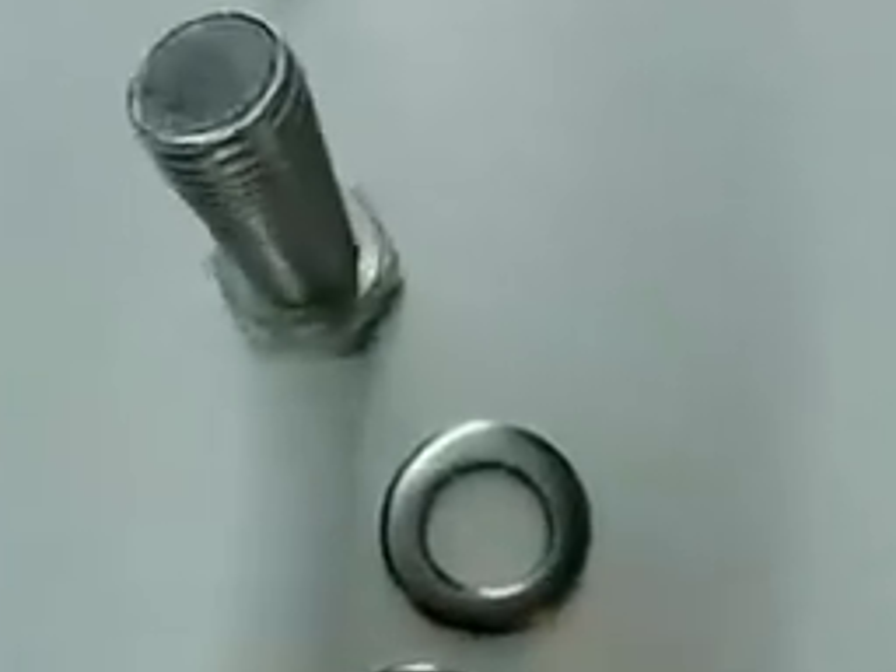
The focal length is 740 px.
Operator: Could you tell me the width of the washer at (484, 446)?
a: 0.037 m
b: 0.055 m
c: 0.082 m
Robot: a
